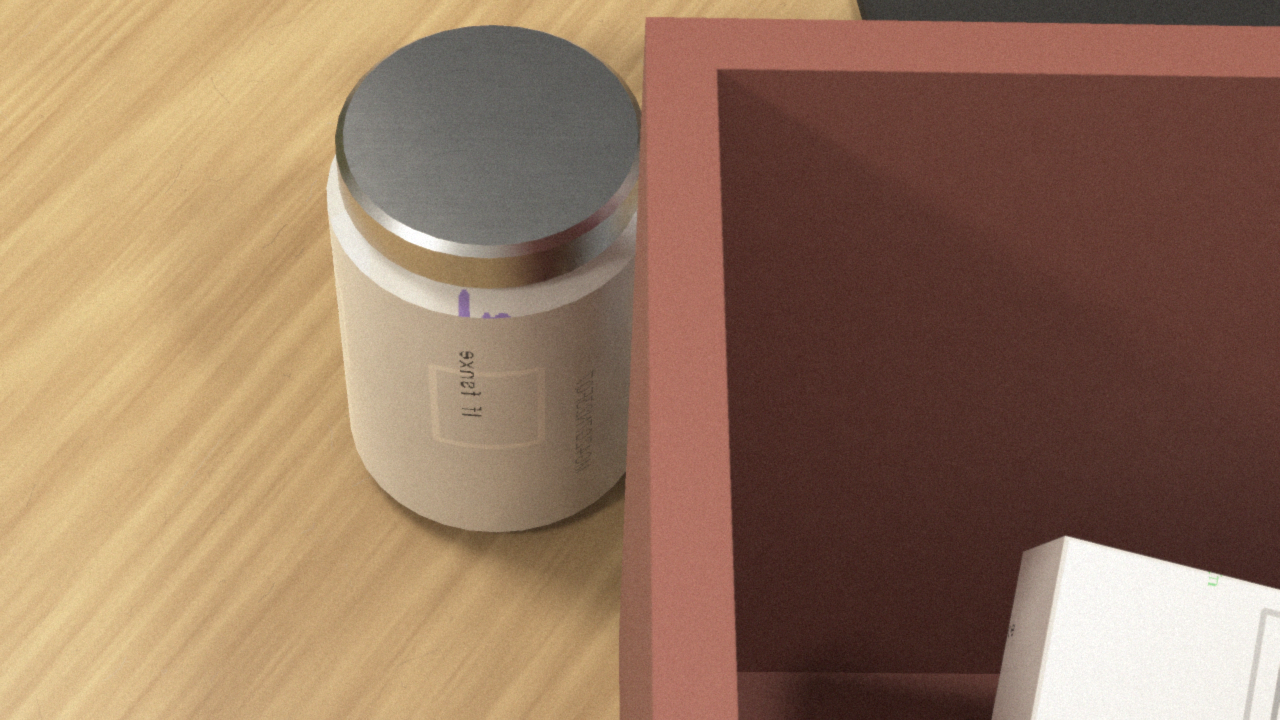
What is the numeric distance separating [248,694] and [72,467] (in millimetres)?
85

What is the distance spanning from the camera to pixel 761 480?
571 millimetres

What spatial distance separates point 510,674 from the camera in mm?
640

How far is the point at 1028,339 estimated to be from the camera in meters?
0.531

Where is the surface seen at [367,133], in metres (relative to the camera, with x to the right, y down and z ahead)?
(-0.063, -0.052, 0.593)

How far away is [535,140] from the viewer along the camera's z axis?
23.35 inches

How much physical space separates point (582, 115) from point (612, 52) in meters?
0.174

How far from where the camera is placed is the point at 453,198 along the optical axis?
0.582m

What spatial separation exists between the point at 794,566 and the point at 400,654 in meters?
0.108

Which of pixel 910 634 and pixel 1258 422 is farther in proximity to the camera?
pixel 910 634

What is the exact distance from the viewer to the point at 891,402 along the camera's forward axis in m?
0.548

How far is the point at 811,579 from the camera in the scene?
60.5cm

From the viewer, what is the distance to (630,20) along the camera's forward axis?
777 millimetres

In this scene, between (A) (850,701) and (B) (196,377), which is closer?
(A) (850,701)

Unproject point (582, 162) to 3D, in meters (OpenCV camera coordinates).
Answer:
(-0.013, -0.045, 0.589)

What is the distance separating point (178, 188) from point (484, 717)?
0.193 m

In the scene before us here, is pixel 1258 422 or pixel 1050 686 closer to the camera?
pixel 1050 686
